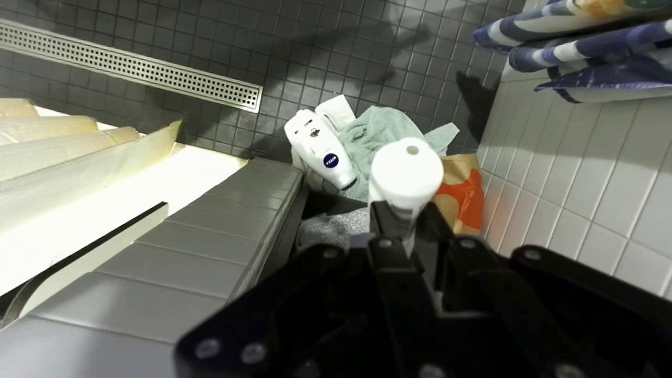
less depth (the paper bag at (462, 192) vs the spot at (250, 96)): the paper bag at (462, 192)
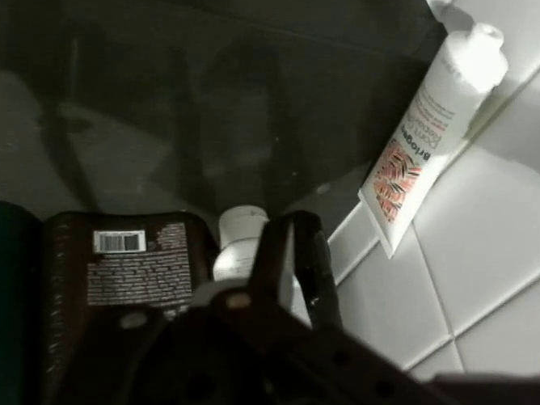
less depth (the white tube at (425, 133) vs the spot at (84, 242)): the white tube at (425, 133)
